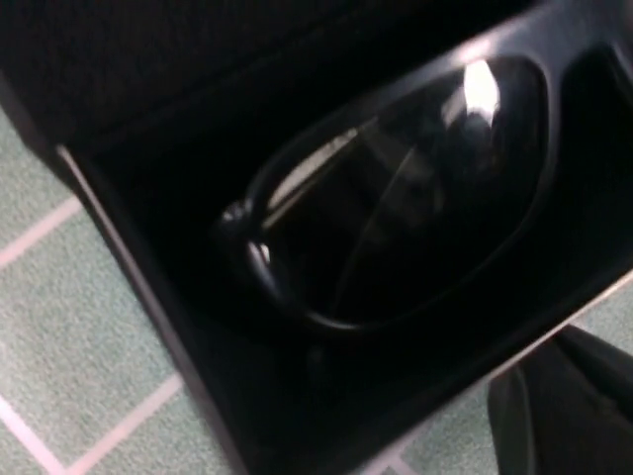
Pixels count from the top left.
What's the depth to the point at (128,391)? (Unit: millimetres) Format: JSON

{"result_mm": 133}

Determine the additional camera distance of the point at (147,356) over the point at (528,404). (Unit: millimetres) Format: JSON

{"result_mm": 55}

When you look at this photo, can you tell me which of the two, the point at (58,330) or the point at (532,423), is positioned farther away from the camera that took it? Format: JSON

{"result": "point at (58,330)"}

Depth to the point at (132,321), please. (Unit: millimetres) Format: JSON

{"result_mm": 135}

